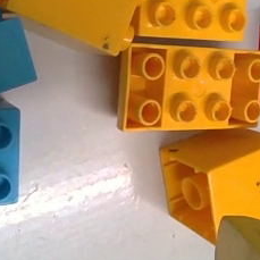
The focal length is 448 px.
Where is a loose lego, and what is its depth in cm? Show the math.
Pixel: (187, 86)
Opposite edges: (191, 45), (191, 129)
Apparent span = 129 - 45 = 84 px
Real span ~ 3.2 cm
Depth = focal length * real span / apparent span = 448 * 3.2 / 84 = 17.1 cm
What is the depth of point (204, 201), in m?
0.17
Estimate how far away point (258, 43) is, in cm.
20.3
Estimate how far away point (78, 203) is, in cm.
17.5
